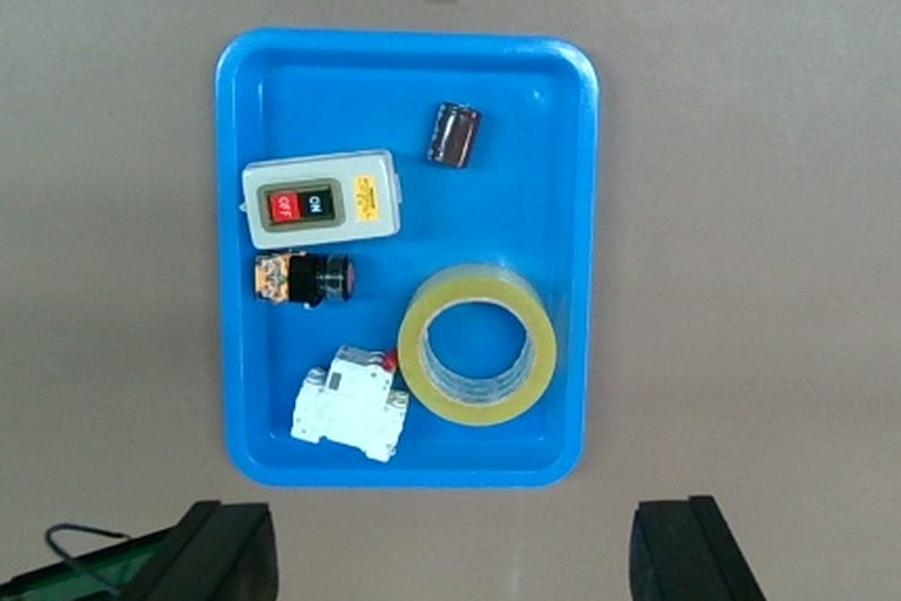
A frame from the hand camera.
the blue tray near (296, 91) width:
10 inches
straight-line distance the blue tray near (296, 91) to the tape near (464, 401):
10 inches
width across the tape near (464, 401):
4 inches
